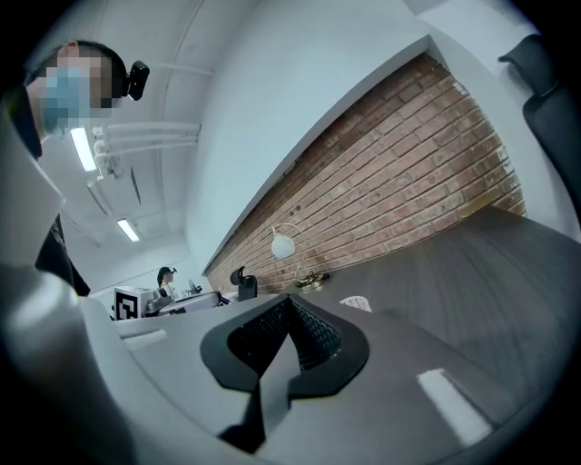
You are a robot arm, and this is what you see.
* **measured distance the spot at (354, 146) to the spot at (368, 172) (inches):** 5.4
* **distance between the spot at (197, 210) and the spot at (377, 174) (inches):** 95.8
* **point-to-point distance the spot at (249, 245)–the spot at (266, 209) (inches):** 20.8
* **the spot at (197, 210) distance from viewpoint (inches):** 78.9
* **the spot at (368, 172) distance from viewpoint (inches):** 21.5
* **deeper of the spot at (249, 245) and the spot at (266, 209):** spot at (249, 245)
* **the spot at (377, 174) camera depth (inches):** 20.7
